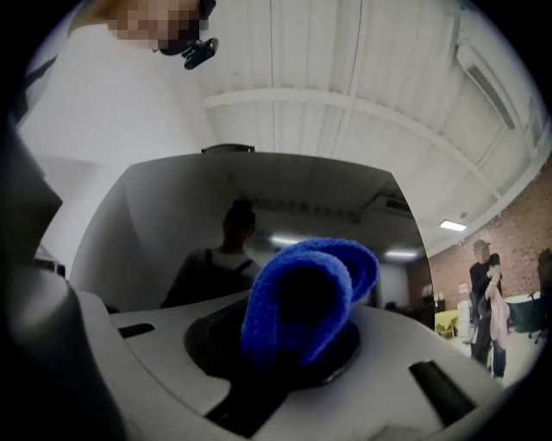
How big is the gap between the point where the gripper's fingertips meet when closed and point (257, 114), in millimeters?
1733

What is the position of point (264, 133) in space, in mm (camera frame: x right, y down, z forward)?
(-161, -1104, 1434)

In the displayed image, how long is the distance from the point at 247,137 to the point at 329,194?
1690 millimetres

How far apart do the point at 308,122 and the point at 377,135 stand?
84.4cm

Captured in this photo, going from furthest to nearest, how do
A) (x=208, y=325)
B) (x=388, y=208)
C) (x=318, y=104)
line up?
(x=318, y=104)
(x=388, y=208)
(x=208, y=325)

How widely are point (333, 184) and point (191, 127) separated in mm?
1402

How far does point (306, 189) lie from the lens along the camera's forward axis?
0.28 m

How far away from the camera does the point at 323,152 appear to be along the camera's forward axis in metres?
1.52

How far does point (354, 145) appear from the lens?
1.33 metres

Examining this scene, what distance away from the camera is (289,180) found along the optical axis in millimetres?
294

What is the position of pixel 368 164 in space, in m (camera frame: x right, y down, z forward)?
(1.252, -0.792, 1.489)

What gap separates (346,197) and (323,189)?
0.183 ft

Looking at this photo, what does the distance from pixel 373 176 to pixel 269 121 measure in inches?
57.87

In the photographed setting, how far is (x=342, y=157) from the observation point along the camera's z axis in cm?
151.5

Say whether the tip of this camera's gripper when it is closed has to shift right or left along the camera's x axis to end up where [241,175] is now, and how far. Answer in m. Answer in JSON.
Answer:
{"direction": "left", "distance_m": 0.080}

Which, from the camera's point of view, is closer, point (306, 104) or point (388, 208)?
point (388, 208)

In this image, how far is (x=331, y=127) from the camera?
1228mm

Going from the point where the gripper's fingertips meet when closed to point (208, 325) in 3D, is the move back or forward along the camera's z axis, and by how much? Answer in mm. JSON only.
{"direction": "back", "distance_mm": 47}

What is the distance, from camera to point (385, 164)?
1.41 meters

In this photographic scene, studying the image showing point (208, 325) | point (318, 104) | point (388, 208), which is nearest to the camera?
point (208, 325)

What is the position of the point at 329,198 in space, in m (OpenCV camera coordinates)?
(0.110, -0.049, 0.264)

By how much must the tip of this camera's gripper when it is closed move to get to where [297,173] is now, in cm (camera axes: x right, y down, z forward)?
(5.6, -17.3, 20.4)

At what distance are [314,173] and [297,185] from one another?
0.229 feet

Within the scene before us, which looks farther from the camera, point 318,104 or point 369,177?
point 318,104

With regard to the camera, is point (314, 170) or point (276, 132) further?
point (276, 132)

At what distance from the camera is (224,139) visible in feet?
5.07

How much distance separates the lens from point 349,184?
0.29 m
